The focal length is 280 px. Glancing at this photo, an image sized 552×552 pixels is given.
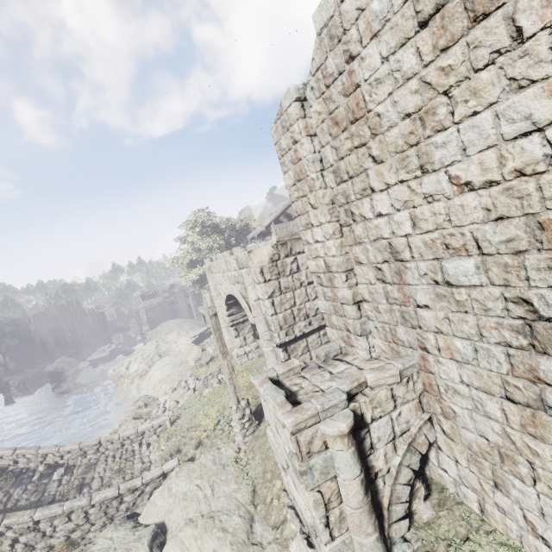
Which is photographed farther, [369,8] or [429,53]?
[369,8]

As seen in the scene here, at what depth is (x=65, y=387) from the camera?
37.6 meters

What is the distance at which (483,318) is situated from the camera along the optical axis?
3.78 metres

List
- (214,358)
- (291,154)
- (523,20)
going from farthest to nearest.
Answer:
(214,358) > (291,154) > (523,20)

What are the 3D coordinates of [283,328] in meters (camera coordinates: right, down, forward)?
(0.27, 1.94, 10.24)

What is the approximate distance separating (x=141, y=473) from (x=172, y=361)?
487 inches

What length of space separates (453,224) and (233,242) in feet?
96.6

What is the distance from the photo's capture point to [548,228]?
115 inches

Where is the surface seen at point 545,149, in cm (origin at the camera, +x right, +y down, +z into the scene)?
(269, -126, 276)

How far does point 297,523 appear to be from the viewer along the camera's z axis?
573 centimetres

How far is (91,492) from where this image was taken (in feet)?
32.4

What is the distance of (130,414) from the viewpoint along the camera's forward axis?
15609 millimetres

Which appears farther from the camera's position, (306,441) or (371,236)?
(371,236)

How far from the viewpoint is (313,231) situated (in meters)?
6.32

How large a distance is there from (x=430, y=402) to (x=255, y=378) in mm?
3414

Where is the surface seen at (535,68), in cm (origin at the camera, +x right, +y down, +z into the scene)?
(248, -199, 264)

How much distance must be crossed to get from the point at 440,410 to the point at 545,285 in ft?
9.76

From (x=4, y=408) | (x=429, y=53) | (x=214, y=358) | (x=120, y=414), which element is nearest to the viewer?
(x=429, y=53)

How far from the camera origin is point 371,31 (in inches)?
157

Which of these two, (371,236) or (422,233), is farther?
(371,236)

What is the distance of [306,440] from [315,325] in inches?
255

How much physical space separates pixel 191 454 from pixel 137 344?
2051 inches

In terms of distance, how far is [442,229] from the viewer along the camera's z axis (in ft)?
12.8
